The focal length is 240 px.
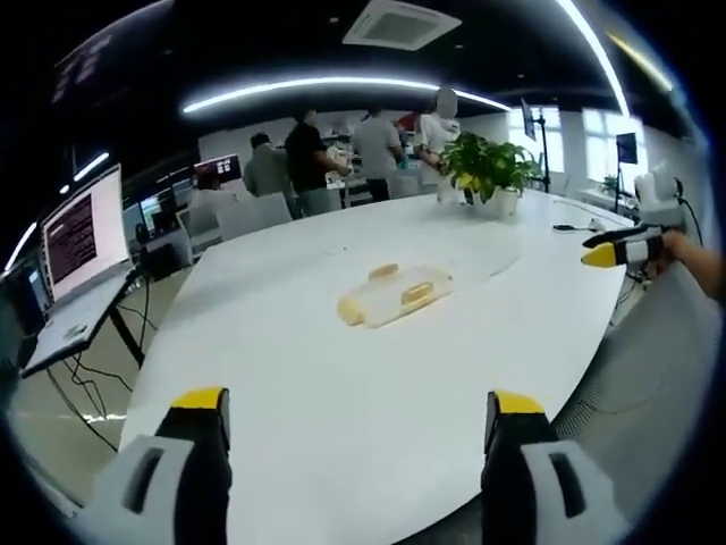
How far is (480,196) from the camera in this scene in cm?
70.3

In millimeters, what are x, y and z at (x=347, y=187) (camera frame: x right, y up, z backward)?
(-142, 1267, -3052)

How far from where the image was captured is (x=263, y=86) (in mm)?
2808

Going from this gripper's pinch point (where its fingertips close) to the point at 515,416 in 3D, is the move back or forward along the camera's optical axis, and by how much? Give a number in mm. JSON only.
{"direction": "back", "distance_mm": 54}

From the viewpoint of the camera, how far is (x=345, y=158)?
4411 mm

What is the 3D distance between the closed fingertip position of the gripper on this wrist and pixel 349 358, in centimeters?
16.8

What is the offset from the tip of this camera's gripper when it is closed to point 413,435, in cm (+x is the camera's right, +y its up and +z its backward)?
(5.3, -9.0, -5.8)

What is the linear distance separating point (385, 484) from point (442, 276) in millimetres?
355

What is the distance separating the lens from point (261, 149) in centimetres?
214.8

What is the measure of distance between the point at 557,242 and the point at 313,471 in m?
0.769

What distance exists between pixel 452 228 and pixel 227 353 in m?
0.680

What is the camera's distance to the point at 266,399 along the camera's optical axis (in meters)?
0.238

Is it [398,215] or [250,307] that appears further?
[398,215]

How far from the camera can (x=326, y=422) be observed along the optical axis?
0.207m

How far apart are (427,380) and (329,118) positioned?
250.29 inches

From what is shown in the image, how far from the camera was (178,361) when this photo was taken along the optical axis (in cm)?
30.1

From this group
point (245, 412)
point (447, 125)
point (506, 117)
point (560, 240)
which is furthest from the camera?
point (506, 117)

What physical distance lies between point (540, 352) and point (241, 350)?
417mm

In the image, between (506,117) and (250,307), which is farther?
(506,117)

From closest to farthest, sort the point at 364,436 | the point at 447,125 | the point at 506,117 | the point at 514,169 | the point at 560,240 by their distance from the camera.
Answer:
the point at 364,436
the point at 560,240
the point at 514,169
the point at 447,125
the point at 506,117

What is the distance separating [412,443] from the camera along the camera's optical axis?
0.574 feet

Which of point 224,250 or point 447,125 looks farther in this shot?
point 447,125

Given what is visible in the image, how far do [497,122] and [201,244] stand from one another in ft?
22.469

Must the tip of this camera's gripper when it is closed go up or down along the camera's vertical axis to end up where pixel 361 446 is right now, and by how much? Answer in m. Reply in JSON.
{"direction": "down", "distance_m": 0.098}

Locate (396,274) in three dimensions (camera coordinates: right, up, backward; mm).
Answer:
(71, 14, -439)

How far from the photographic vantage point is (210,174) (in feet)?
7.426

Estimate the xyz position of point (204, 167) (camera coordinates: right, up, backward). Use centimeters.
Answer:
(-203.4, 151.7, -242.1)
